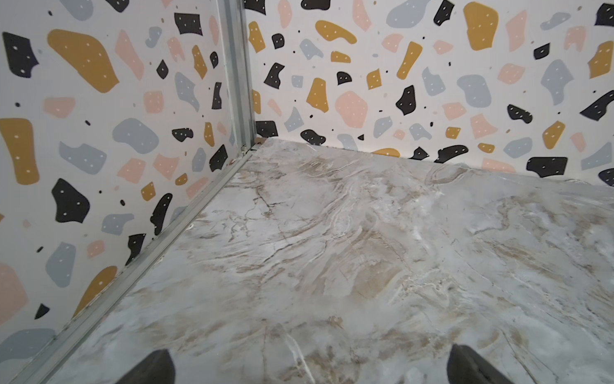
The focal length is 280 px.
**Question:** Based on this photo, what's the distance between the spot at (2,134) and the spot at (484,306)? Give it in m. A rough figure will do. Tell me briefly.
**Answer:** As the crow flies, the spot at (2,134) to the spot at (484,306) is 0.42 metres.

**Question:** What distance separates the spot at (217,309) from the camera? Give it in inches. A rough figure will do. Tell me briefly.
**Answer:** Looking through the camera, the spot at (217,309) is about 10 inches away.

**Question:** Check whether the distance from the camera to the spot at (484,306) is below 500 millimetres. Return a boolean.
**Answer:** true

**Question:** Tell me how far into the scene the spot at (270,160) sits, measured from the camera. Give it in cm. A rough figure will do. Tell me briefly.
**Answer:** The distance from the camera to the spot at (270,160) is 46 centimetres.

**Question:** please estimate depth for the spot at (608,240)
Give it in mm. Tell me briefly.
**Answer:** The spot at (608,240) lies at roughly 316 millimetres from the camera.

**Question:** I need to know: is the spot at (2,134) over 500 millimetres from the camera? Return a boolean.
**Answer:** false

